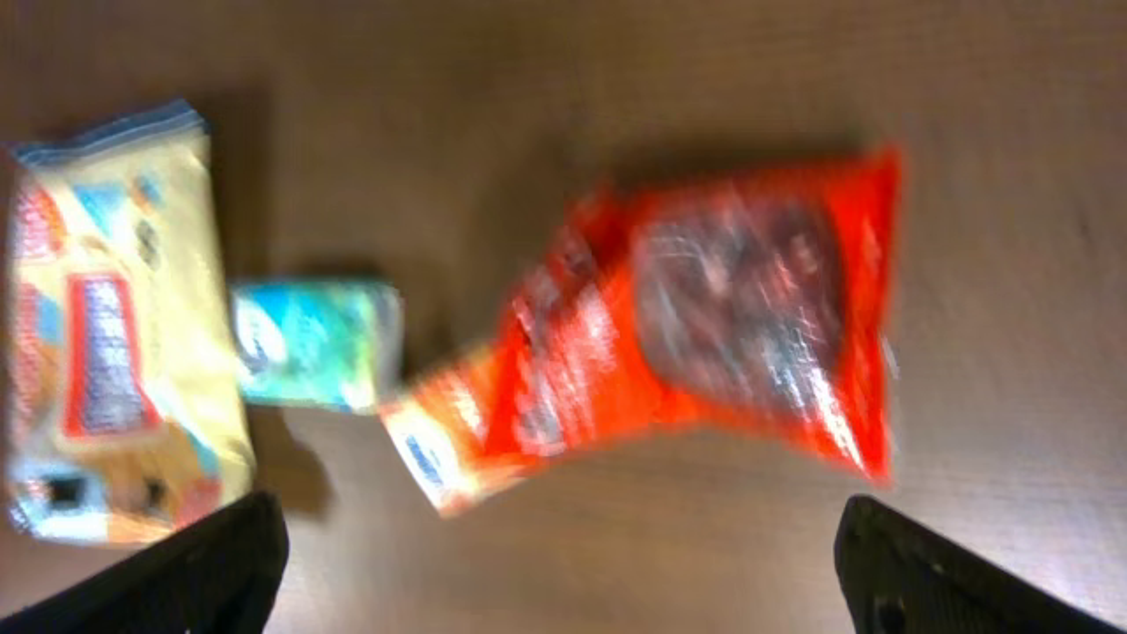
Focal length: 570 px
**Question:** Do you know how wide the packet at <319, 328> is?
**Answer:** Looks like 2 in.

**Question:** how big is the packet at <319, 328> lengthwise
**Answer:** around 3 in

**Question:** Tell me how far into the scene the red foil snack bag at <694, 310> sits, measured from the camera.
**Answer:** It's about 8 in away.

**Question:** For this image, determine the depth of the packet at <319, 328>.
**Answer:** Close to 10 in.

